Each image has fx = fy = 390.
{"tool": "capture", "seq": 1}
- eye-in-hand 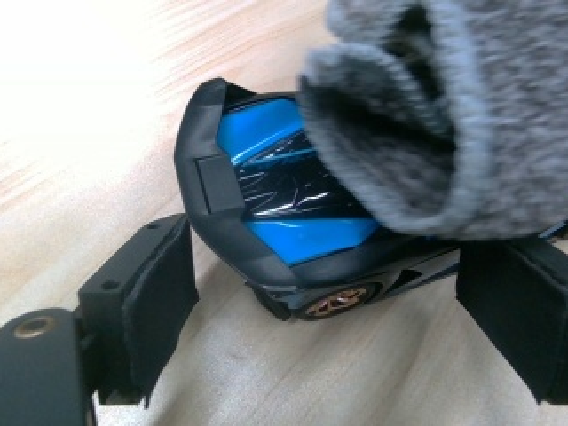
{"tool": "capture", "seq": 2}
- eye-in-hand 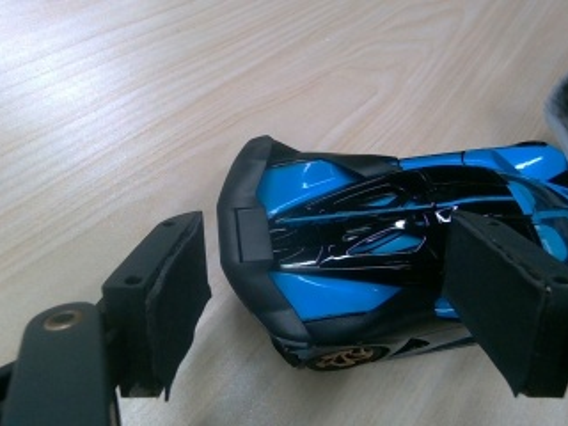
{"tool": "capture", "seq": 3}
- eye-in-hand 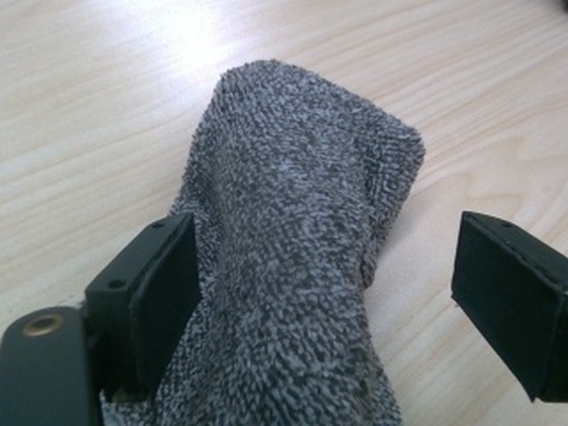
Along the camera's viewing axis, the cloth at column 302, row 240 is 3.7 inches out.
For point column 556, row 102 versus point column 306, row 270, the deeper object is point column 556, row 102.
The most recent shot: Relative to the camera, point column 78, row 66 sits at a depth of 8.1 inches.
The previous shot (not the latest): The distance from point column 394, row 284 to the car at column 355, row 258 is 0.5 inches.
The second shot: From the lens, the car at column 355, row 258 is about 4.2 inches away.
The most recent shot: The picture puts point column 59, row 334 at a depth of 2.4 inches.
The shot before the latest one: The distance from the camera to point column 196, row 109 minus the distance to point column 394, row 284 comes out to 3.1 inches.
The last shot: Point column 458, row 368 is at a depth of 5.2 inches.
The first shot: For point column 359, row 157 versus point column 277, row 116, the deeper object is point column 277, row 116.
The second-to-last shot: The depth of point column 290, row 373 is 4.6 inches.
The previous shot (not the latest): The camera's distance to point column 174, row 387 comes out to 4.4 inches.
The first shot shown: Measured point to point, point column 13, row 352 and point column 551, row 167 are 3.7 inches apart.
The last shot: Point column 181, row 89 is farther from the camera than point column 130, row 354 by 5.2 inches.
